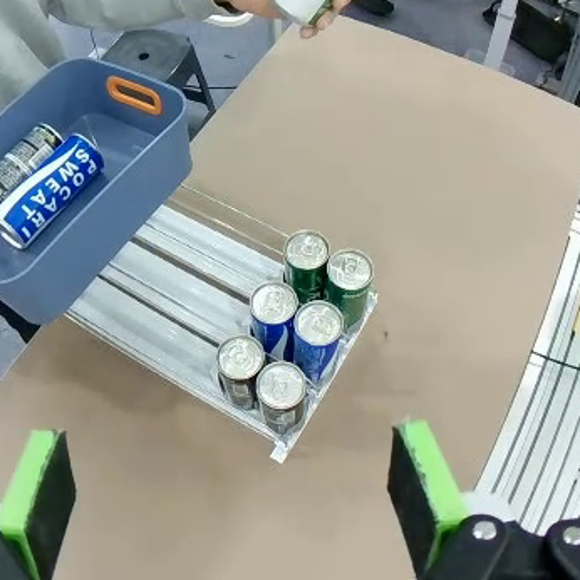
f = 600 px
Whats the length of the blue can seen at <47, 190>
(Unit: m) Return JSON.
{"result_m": 0.138}

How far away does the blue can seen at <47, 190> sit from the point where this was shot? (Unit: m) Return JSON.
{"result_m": 0.619}

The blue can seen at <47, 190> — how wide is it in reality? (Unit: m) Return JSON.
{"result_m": 0.049}

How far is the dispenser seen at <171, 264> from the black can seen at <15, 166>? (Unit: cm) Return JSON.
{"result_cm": 27.7}

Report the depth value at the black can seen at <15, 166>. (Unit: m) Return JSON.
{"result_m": 0.638}

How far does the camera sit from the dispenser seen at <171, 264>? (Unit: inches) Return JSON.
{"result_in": 32.9}

